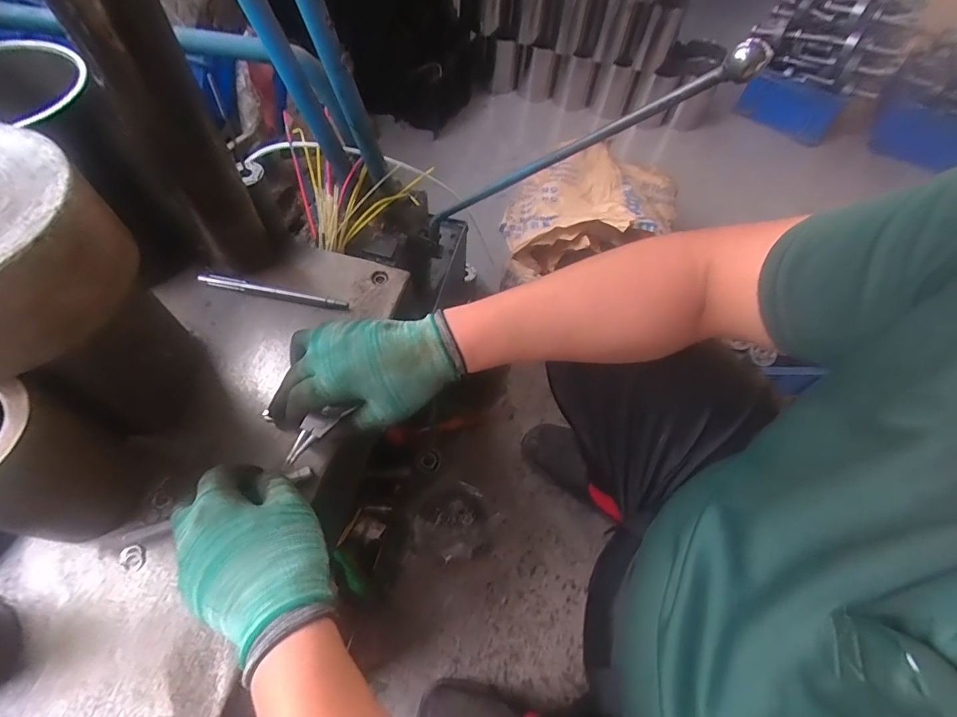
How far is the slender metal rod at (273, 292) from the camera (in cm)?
49.5
